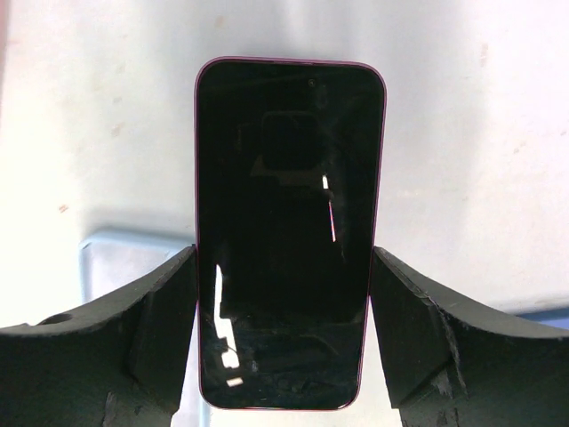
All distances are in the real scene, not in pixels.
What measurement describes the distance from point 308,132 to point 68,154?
139 millimetres

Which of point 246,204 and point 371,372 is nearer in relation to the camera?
point 246,204

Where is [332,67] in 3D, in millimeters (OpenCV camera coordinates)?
(16, -54, 126)

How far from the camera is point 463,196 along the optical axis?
0.550 feet

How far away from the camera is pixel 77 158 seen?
0.613 feet

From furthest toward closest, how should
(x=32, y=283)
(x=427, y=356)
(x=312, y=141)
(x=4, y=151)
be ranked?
(x=32, y=283)
(x=4, y=151)
(x=312, y=141)
(x=427, y=356)

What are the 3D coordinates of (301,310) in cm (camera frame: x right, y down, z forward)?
(0.6, 3.9, 14.5)

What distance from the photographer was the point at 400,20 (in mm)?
151

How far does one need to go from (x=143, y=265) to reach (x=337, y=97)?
5.67 inches

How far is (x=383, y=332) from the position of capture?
12.6 centimetres

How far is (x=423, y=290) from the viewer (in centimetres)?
9.6

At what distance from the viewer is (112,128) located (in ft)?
0.590

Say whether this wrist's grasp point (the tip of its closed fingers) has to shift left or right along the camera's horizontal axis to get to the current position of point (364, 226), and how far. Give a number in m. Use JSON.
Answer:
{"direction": "right", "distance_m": 0.031}

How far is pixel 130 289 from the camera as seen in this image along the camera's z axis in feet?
0.320

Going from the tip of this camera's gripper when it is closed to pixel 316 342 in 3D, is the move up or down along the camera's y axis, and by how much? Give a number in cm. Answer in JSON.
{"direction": "down", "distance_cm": 3.7}

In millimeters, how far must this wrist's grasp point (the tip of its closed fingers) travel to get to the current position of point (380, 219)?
56

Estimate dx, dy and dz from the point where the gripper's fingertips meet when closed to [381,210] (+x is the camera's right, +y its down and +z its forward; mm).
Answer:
(48, -20, 25)

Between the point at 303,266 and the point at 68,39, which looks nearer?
the point at 303,266

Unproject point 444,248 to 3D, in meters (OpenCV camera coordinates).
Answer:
(0.079, 0.017, 0.176)

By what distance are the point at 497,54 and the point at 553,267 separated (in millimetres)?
107

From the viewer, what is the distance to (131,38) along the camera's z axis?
166 millimetres

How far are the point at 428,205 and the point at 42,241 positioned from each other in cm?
21.8

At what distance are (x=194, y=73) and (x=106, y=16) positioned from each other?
0.050 m

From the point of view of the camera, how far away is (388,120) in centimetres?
16.3

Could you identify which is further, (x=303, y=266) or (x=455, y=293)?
(x=303, y=266)

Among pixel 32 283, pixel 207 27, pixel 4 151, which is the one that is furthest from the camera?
pixel 32 283

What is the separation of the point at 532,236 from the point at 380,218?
7.4cm
